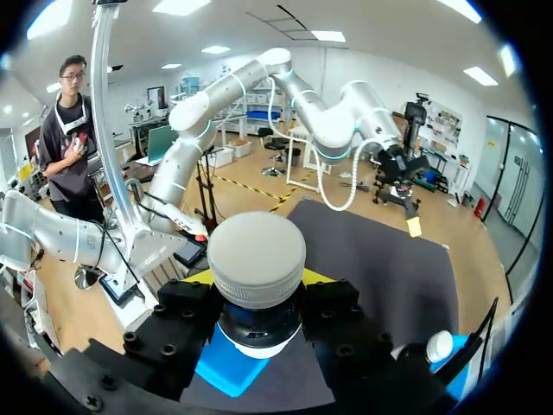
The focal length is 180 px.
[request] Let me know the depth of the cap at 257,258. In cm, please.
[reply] 7 centimetres.
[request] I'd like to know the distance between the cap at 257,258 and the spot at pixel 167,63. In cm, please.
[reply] 634 centimetres.
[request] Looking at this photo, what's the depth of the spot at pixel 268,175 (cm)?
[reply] 258 centimetres.
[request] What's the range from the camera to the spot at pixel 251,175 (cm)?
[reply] 259 centimetres.
